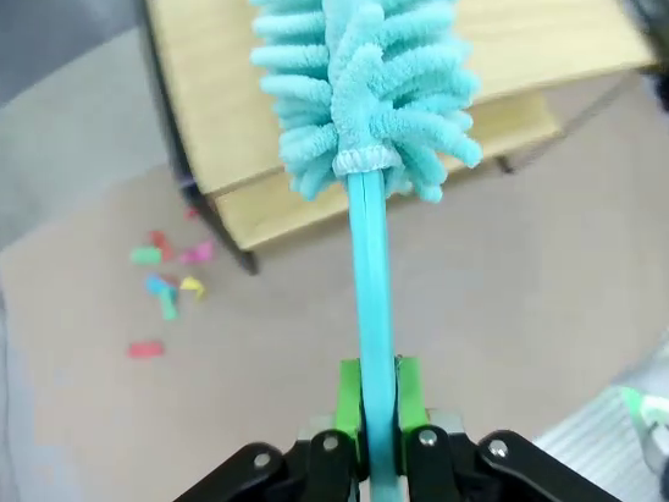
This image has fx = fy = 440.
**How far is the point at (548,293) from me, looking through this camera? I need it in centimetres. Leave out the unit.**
60.7

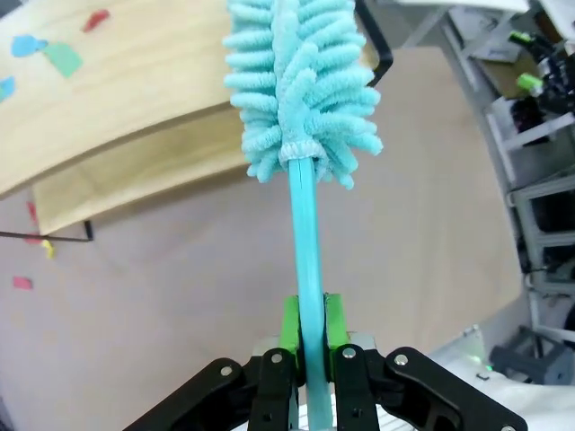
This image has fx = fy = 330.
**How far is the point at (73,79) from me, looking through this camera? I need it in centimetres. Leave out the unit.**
18.8

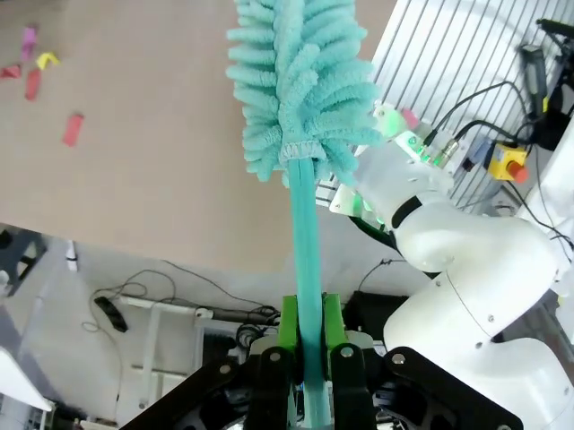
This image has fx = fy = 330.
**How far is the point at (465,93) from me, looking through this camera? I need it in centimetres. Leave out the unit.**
52.8

